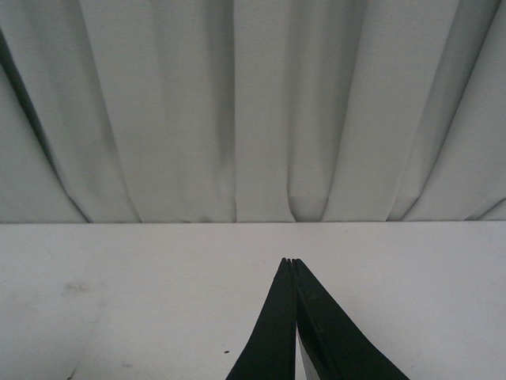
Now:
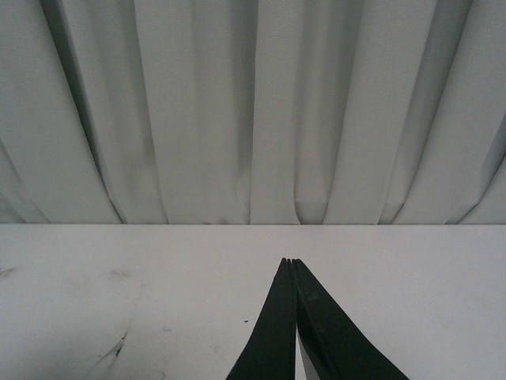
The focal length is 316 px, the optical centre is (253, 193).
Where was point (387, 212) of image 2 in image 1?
[398, 207]
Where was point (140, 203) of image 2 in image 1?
[104, 199]
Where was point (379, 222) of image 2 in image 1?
[388, 219]
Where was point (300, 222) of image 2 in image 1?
[296, 220]
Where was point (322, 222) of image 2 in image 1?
[322, 218]
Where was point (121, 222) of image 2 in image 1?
[85, 220]
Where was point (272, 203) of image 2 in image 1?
[261, 199]
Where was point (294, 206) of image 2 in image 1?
[288, 201]
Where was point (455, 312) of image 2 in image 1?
[486, 336]
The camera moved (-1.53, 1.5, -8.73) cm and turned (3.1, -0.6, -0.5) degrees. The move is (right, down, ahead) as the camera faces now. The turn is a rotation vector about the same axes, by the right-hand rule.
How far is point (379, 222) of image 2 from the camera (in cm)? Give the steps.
Same point in image 1: (388, 219)
Lens distortion: small
Without the rotation = (388, 219) rotated by (-3.1, 0.6, 0.5) degrees = (392, 238)
Parallax in y = 238 - 222 = 16 px
Pixels from centre = 238 - 193 = 45 px
Depth = (focal length × move down - pixels from centre × move ahead) / parallax = (316 × 1.5 - 45 × (-8.73)) / 16 = (474 - (-392.85)) / 16 = 866.85 / 16 = 54.2 cm
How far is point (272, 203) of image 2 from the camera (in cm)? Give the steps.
Same point in image 1: (261, 199)
Lens distortion: small
Without the rotation = (261, 199) rotated by (-3.1, 0.6, 0.5) degrees = (264, 216)
Parallax in y = 216 - 203 = 13 px
Pixels from centre = 216 - 193 = 23 px
Depth = (focal length × move down - pixels from centre × move ahead) / parallax = (316 × 1.5 - 23 × (-8.73)) / 13 = (474 - (-200.79)) / 13 = 674.79 / 13 = 51.9 cm
